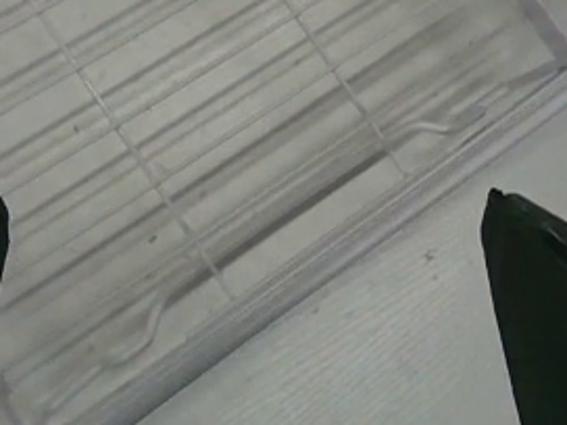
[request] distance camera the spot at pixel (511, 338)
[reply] 13.6 cm
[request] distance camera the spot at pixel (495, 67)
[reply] 38.4 cm
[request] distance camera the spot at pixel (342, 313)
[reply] 35.9 cm
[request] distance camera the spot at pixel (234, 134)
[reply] 35.5 cm
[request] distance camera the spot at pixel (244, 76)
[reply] 35.7 cm
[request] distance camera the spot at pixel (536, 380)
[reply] 12.3 cm
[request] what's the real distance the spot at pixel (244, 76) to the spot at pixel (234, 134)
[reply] 2.7 cm
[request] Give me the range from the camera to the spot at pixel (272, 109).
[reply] 35.9 cm
